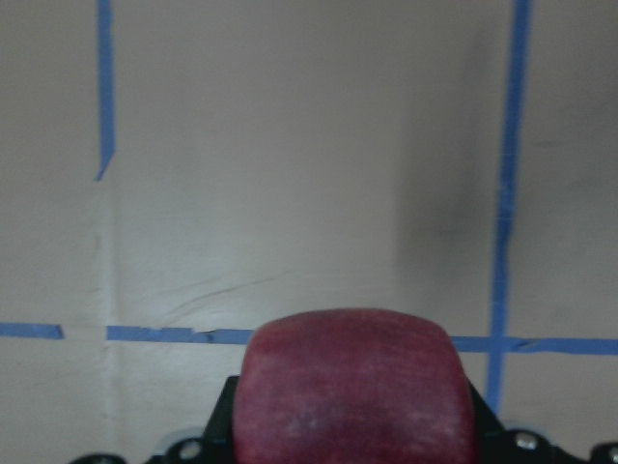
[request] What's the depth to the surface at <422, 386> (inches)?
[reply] Roughly 5.0 in.
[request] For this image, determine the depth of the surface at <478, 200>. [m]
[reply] Roughly 0.271 m.
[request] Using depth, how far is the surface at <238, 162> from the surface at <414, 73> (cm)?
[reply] Roughly 11.9 cm.
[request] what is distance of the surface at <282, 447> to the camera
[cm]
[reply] Roughly 12.0 cm.
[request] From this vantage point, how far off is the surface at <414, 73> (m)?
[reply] Roughly 0.264 m.
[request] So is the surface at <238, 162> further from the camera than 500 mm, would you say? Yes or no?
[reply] No.
